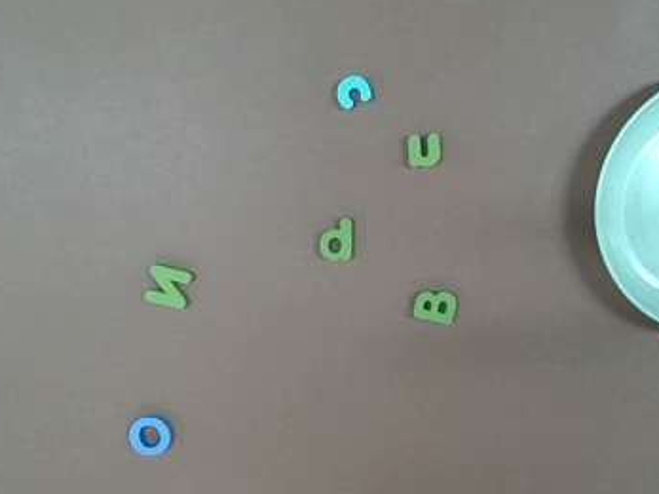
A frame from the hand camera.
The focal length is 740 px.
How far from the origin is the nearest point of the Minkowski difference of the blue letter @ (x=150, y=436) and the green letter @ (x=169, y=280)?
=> 88 millimetres
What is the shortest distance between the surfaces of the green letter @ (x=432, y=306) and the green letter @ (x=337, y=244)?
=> 60 millimetres
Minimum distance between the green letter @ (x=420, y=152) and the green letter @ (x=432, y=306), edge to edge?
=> 93 millimetres
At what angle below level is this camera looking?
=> 85°
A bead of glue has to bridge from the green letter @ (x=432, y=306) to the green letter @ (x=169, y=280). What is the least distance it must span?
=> 172 millimetres
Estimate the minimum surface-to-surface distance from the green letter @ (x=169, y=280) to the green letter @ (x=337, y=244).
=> 101 millimetres
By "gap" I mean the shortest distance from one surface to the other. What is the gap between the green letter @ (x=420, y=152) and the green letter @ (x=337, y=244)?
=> 61 millimetres
